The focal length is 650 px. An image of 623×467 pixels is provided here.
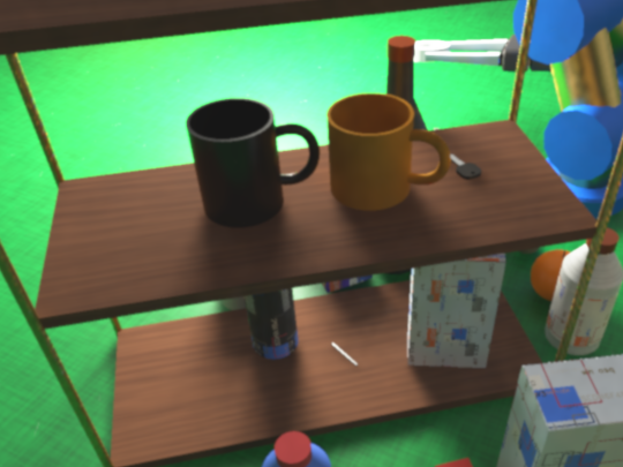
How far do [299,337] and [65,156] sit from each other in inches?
23.88

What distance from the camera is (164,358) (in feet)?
2.456

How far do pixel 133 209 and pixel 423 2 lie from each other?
0.333 meters

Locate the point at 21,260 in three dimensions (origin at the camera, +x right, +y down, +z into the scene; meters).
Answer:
(-0.405, 0.039, 0.924)

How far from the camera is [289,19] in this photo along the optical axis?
39.6cm

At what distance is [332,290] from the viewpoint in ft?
2.735

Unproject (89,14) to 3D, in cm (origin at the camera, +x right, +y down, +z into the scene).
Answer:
(-12.8, -12.6, 38.9)

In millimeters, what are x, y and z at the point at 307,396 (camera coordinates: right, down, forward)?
(-4, 177, 693)

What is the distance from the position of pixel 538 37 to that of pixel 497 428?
0.508 m

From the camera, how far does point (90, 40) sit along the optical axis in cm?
38.5

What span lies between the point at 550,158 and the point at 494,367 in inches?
14.15

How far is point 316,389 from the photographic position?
2.293 ft

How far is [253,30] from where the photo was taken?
59.89 inches

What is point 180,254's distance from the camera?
1.820 ft

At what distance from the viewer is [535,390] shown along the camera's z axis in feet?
1.637

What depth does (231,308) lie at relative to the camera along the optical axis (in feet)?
2.688
